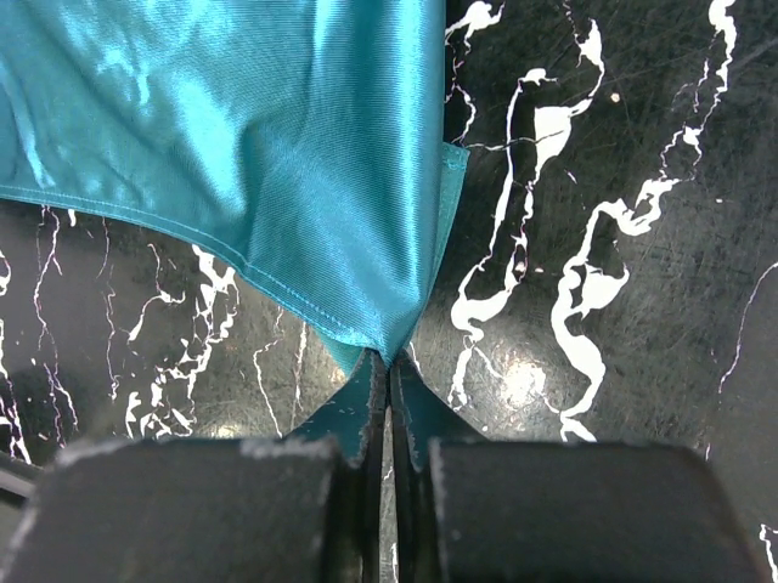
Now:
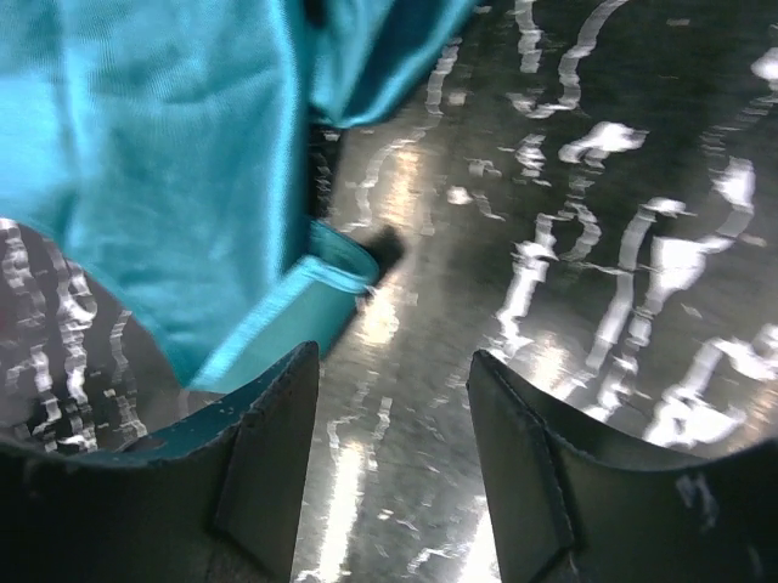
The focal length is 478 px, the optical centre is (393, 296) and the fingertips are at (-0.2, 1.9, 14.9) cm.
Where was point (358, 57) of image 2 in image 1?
out of view
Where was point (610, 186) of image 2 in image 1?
[483, 64]
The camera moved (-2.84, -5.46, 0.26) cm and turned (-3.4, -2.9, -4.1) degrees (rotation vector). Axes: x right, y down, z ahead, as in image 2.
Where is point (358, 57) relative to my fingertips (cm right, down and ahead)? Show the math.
In image 1: out of view, so can't triangulate
Estimated depth: about 17.1 cm
Right of the camera = (x - centre x) * depth / focal length = (358 - 393) * 17.1 / 478 = -1.3 cm
Down from the camera = (y - centre y) * depth / focal length = (57 - 296) * 17.1 / 478 = -8.6 cm
From the fingertips = (right, down, depth) - fingertips = (-1.3, -8.6, 17.1) - (-0.2, 1.9, 14.9) = (-1.1, -10.5, 2.2) cm
Would the fingertips close on that exact spot? no
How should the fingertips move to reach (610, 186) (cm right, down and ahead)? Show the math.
In image 1: (483, 64)
Lens distortion: small
With the camera's turn undone = (483, 64) rotated by (3.4, 2.9, 4.1) degrees = (530, 33)
Disparity in y = 33 - 186 = -153 px
Pixels from centre = 33 - 296 = -263 px
Depth = (focal length * move down - pixels from centre * move ahead) / disparity = (478 * (-5.46) - (-263) * 0.26) / (-153) = (-2609.88 - (-68.38)) / (-153) = -2541.5 / (-153) = 16.6 cm
Right of the camera = (x - centre x) * depth / focal length = (610 - 393) * 16.6 / 478 = 7.5 cm
Down from the camera = (y - centre y) * depth / focal length = (186 - 296) * 16.6 / 478 = -3.8 cm
From the fingertips = (right, down, depth) - fingertips = (7.5, -3.8, 16.6) - (-0.2, 1.9, 14.9) = (7.7, -5.7, 1.7) cm
Would the fingertips close on that exact spot? no
